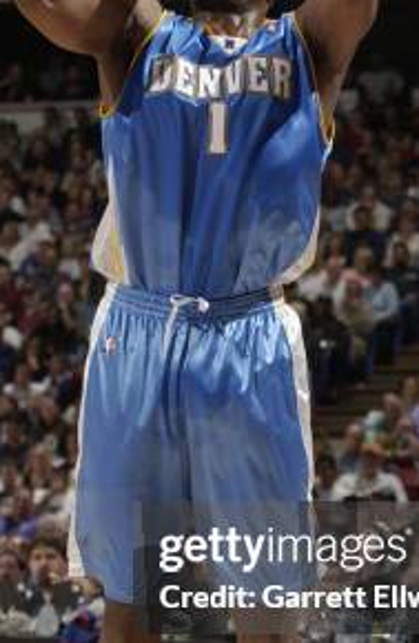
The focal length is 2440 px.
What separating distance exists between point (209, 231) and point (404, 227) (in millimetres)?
13152

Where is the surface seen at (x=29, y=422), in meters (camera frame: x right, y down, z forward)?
(-1.34, 0.75, 18.25)

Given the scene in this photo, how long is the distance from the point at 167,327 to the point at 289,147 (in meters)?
0.54

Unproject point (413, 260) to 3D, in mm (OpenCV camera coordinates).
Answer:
(1597, -477, 19092)

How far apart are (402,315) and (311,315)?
0.85 metres

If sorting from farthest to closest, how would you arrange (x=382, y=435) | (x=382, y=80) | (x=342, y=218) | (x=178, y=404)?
(x=382, y=80) → (x=342, y=218) → (x=382, y=435) → (x=178, y=404)

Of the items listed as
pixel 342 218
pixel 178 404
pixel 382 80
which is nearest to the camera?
pixel 178 404

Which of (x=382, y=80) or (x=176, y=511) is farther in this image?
(x=382, y=80)

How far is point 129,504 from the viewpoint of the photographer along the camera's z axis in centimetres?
598

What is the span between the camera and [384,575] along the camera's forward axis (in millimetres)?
10926

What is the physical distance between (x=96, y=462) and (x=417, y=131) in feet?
52.2

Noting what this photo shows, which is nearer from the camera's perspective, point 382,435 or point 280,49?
point 280,49

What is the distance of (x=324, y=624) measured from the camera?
11.3 meters

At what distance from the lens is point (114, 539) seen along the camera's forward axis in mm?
5965

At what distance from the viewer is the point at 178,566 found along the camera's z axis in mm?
6185

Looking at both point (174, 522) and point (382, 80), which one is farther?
point (382, 80)

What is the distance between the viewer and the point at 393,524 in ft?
35.0

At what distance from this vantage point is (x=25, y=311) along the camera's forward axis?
20340mm

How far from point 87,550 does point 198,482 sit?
1.10 feet

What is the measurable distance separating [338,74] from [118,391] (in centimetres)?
96

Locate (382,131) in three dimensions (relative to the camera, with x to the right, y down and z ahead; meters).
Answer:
(1.57, -1.72, 22.13)

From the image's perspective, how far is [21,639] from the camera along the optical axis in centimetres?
1314

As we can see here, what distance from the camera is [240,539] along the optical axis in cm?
591
